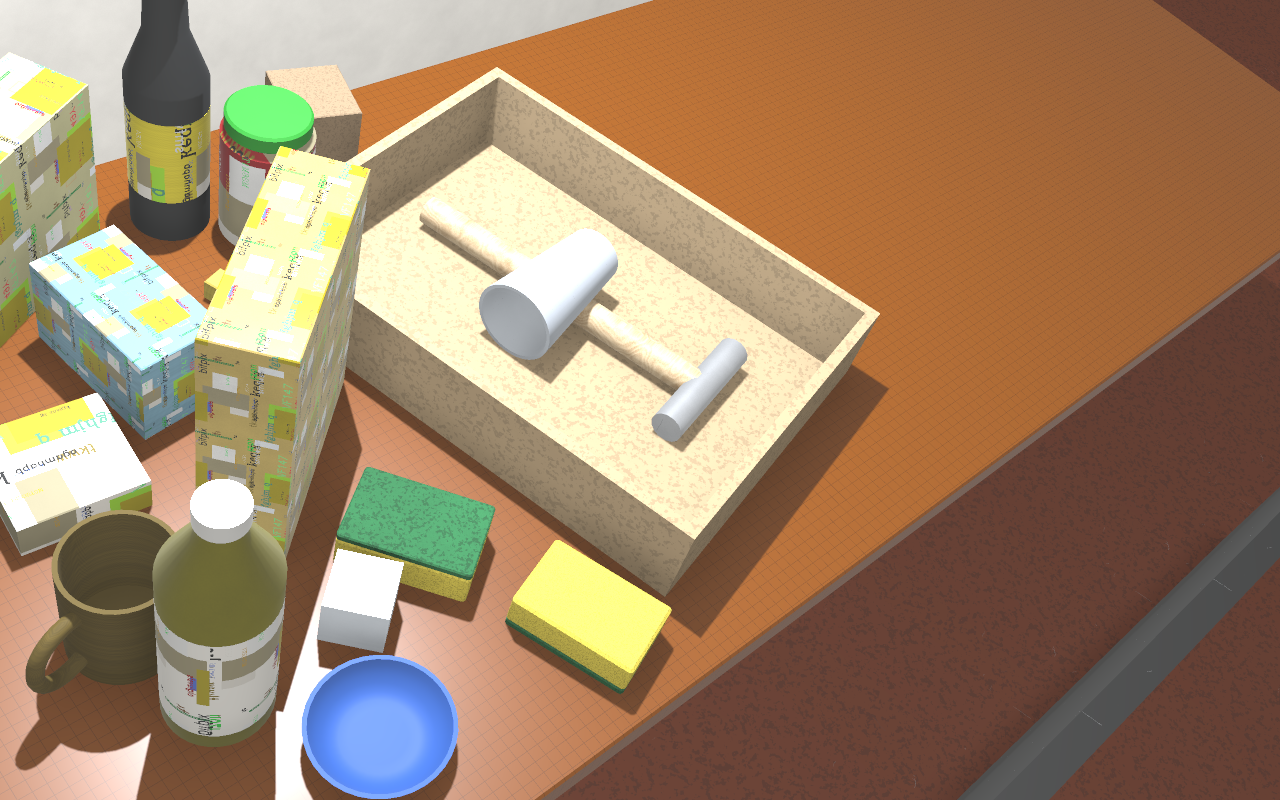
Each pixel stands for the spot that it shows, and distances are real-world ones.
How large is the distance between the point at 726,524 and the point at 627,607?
5.43 inches

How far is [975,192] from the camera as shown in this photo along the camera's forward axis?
1.330 metres

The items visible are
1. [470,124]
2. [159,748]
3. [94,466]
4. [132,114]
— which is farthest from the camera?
[470,124]

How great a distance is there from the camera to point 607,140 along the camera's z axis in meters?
1.110

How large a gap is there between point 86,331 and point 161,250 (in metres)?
0.158

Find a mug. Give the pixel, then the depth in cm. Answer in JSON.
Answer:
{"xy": [105, 580], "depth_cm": 80.5}

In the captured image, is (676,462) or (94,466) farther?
(676,462)

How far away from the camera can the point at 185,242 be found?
1017 mm

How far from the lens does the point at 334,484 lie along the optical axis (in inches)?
35.81

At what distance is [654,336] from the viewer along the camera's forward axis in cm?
107.7

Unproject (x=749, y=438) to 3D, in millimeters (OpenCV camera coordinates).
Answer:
(88, 31, 1032)

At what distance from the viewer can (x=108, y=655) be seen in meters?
0.752

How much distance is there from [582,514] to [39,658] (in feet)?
1.187

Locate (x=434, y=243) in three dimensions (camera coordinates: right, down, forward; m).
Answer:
(-0.172, -0.131, 1.081)

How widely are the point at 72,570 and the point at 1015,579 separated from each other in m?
1.366

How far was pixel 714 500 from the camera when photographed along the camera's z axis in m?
0.890

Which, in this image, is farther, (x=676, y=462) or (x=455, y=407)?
(x=676, y=462)

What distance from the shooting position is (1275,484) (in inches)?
81.86
